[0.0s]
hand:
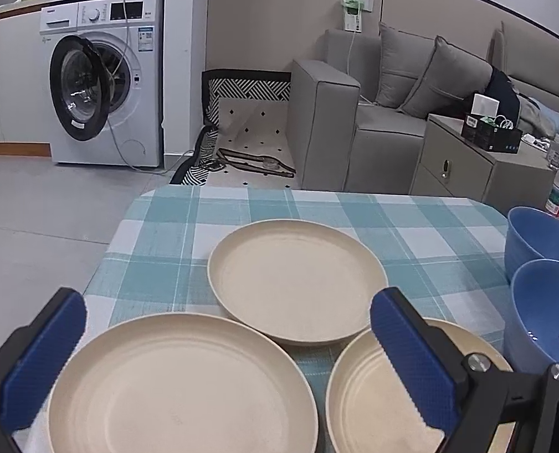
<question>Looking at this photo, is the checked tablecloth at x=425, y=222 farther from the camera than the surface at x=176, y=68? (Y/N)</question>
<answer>N</answer>
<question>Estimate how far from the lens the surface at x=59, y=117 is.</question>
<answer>50.9 inches</answer>
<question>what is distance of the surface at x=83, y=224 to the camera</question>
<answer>44.9 inches</answer>
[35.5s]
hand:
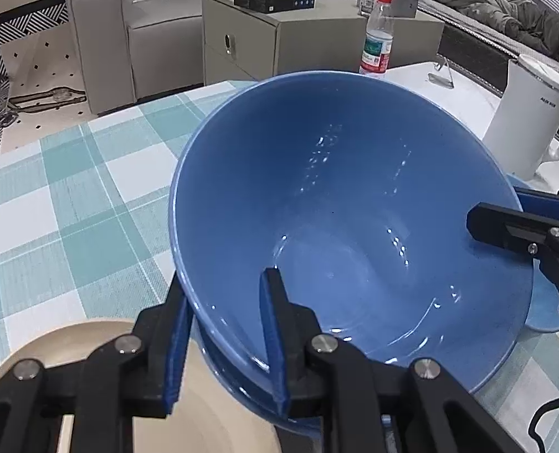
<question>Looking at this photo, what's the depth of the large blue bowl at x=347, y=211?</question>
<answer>8.0 inches</answer>
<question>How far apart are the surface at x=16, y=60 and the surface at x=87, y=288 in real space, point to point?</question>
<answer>73.2 inches</answer>
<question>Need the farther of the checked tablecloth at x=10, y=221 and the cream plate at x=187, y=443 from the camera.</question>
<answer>the checked tablecloth</answer>
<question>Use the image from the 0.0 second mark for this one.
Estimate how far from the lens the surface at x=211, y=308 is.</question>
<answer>13.2 inches</answer>
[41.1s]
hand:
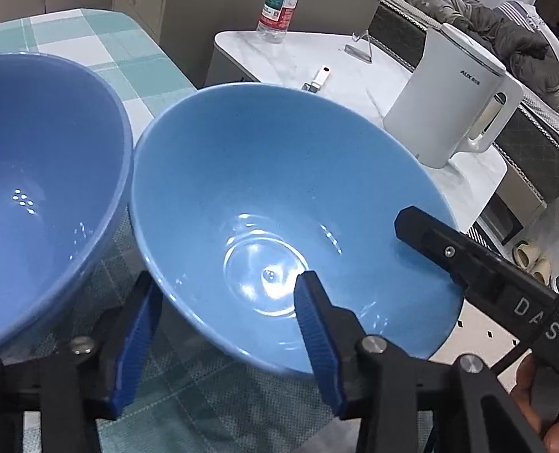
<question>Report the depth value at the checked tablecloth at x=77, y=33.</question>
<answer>12.3 inches</answer>
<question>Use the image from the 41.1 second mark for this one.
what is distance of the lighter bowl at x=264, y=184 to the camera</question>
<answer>8.3 inches</answer>
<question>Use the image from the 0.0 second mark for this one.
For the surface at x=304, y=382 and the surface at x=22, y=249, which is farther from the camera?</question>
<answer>the surface at x=22, y=249</answer>
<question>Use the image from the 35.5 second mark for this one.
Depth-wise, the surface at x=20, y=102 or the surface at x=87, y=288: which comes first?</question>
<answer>the surface at x=87, y=288</answer>
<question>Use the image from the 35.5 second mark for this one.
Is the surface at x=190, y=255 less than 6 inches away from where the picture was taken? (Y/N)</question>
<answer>Y</answer>
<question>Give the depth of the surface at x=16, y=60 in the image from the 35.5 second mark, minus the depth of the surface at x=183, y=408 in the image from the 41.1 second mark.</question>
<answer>43.7 inches</answer>
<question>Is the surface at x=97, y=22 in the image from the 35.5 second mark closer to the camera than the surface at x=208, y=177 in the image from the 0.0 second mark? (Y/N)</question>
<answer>Y</answer>
